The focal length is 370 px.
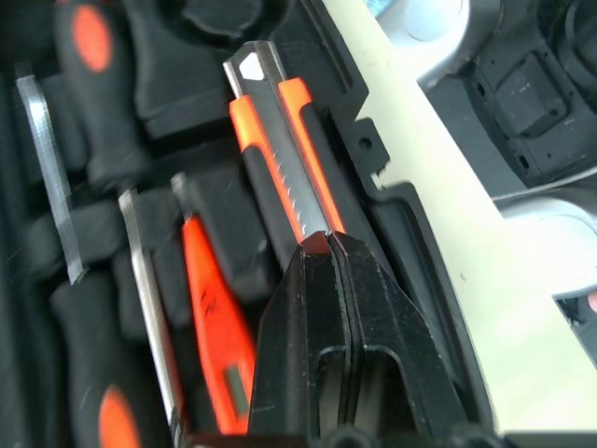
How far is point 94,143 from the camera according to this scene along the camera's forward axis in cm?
13.5

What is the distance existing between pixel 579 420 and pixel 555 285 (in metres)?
0.173

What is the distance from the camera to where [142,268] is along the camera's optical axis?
0.127m

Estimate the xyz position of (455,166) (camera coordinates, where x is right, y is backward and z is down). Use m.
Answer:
(0.071, -0.166, -0.026)

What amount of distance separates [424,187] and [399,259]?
0.049m

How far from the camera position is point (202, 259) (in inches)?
5.05

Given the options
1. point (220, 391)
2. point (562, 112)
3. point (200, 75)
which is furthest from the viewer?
point (562, 112)

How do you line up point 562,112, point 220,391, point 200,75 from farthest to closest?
point 562,112
point 200,75
point 220,391

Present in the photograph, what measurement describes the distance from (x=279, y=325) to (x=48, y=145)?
0.129 m

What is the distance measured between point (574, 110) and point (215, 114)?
267mm

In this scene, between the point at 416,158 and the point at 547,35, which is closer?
the point at 416,158

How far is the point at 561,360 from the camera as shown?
0.484 feet

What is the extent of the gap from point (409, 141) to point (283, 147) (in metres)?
0.067

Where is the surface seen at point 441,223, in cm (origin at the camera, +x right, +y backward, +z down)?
(6.2, -15.9, -0.1)

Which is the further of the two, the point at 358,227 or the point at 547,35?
the point at 547,35

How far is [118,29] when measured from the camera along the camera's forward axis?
0.150 meters

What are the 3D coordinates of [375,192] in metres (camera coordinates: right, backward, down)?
(0.027, -0.129, -0.011)

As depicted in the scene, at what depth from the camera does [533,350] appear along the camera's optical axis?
0.485ft

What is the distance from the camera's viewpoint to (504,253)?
157 millimetres

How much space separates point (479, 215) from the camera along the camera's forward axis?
16.1 centimetres

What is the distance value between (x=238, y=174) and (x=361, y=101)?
0.054 meters

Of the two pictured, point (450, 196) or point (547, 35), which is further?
point (547, 35)

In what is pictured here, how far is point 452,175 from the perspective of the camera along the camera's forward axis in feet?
0.541
